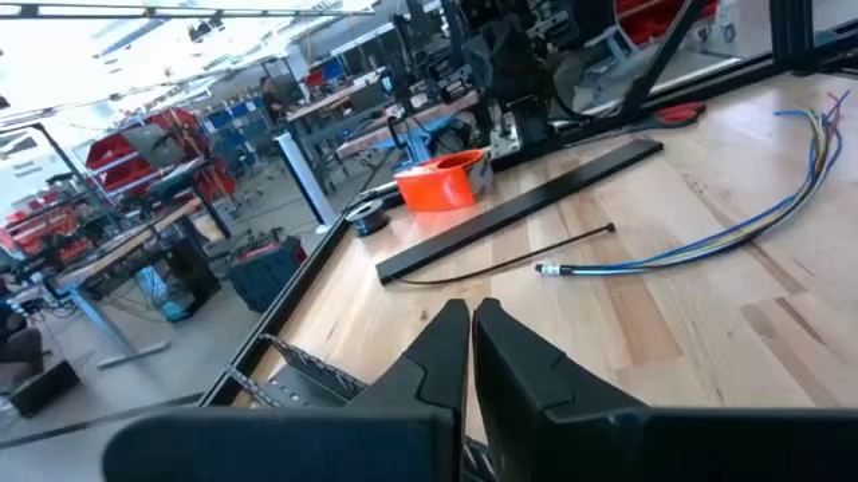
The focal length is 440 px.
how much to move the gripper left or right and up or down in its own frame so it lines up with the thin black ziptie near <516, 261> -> 78 mm right, 117 mm down
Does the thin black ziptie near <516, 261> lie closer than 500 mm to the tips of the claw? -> Yes
